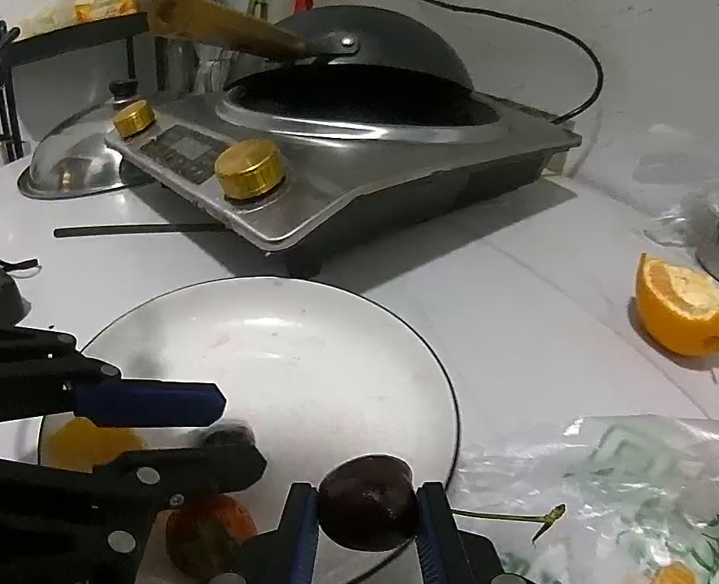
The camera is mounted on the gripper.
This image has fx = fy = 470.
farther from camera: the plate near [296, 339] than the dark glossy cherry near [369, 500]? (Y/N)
Y

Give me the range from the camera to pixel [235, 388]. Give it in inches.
9.0

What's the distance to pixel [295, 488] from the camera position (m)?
0.113

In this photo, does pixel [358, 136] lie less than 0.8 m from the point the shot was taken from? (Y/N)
Y

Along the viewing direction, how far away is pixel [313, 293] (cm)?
26.1

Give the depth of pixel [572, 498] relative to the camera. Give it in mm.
176

